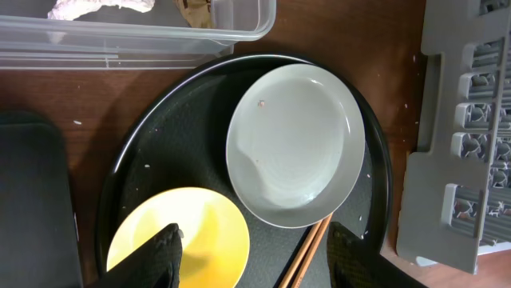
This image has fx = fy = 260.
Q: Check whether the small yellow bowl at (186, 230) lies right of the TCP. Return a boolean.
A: false
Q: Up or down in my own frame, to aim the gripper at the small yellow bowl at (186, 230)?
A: down
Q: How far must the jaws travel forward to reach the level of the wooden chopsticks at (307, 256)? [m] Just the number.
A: 0.16
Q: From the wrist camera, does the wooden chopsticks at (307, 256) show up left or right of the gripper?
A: right
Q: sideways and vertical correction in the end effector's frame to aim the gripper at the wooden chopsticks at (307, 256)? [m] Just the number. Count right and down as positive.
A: [0.07, 0.20]
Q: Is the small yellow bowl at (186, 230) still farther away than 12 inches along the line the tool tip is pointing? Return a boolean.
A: false
